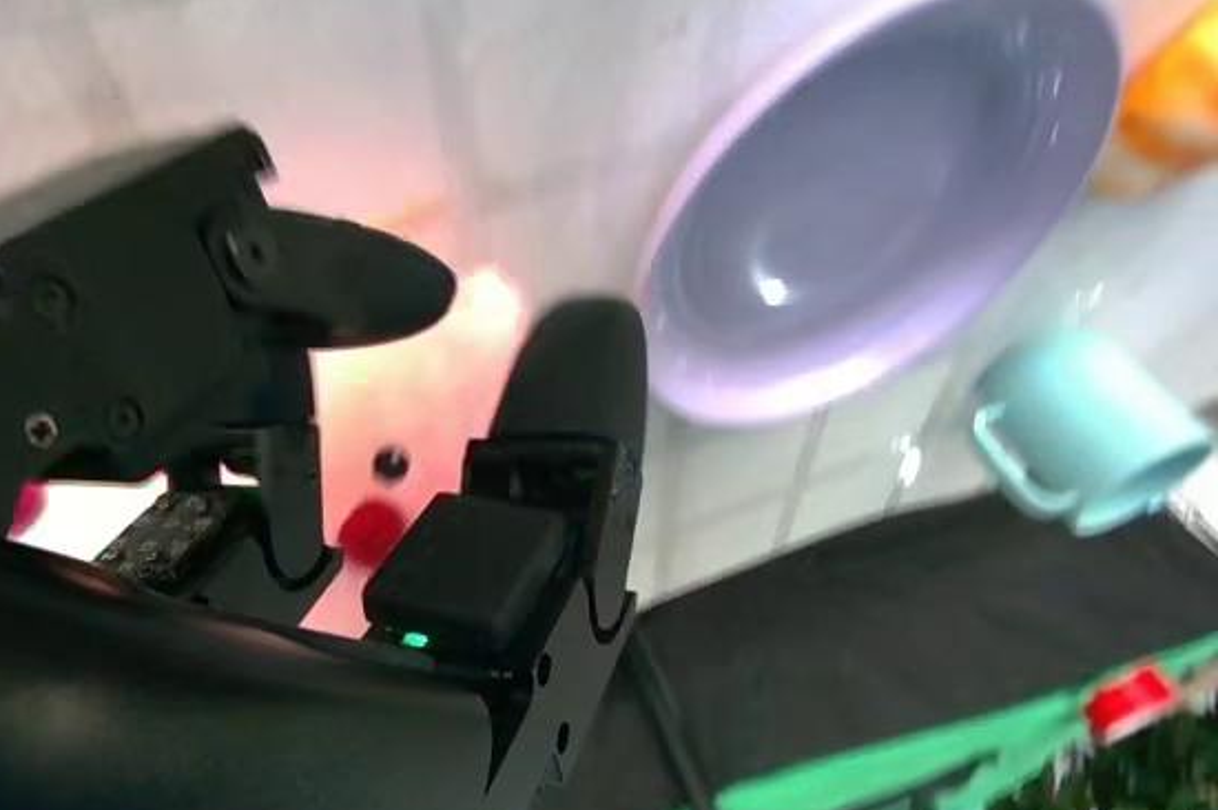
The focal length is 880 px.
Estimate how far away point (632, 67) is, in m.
0.27
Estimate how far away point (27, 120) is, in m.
0.21
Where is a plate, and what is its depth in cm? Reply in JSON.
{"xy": [886, 180], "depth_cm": 34.6}
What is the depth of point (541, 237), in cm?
31.5
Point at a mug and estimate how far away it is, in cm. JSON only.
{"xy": [1086, 428], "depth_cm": 43.8}
